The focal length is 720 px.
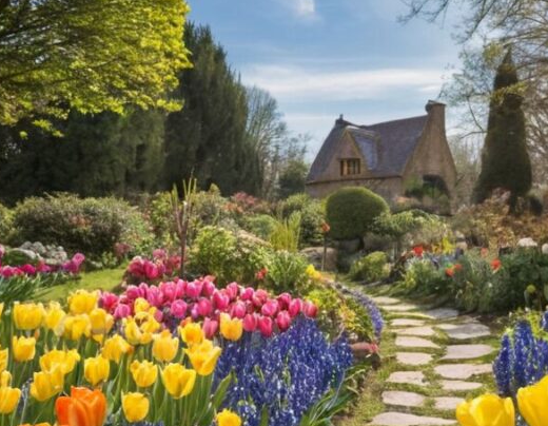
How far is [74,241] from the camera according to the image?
1413 cm

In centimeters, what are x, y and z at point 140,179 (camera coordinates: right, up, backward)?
(-490, 119, -2698)

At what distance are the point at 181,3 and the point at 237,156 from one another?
62.1 ft

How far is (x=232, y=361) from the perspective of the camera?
11.4 feet

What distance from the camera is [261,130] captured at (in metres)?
40.5

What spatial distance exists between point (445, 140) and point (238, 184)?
1023 centimetres

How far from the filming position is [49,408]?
241 centimetres

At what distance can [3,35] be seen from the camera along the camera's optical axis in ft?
37.3

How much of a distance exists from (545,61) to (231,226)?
6758 mm

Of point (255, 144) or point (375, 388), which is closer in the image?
point (375, 388)

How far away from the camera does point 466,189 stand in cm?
3933

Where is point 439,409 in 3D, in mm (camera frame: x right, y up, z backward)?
(1080, -1278, -4560)

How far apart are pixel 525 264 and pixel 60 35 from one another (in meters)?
7.77

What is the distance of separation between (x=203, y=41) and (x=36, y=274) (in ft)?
79.5

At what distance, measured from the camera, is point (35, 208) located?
14.8 metres

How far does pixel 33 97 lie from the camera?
14.3m

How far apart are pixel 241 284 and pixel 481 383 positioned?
3.91 metres

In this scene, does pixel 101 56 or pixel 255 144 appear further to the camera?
pixel 255 144

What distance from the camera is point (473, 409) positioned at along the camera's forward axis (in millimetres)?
1259

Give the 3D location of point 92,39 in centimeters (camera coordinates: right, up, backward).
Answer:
(-279, 265, -1144)

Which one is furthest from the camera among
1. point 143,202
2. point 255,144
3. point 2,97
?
point 255,144

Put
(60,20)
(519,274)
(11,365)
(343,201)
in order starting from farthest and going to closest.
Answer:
1. (343,201)
2. (60,20)
3. (519,274)
4. (11,365)

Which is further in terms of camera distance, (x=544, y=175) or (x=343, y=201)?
(x=544, y=175)
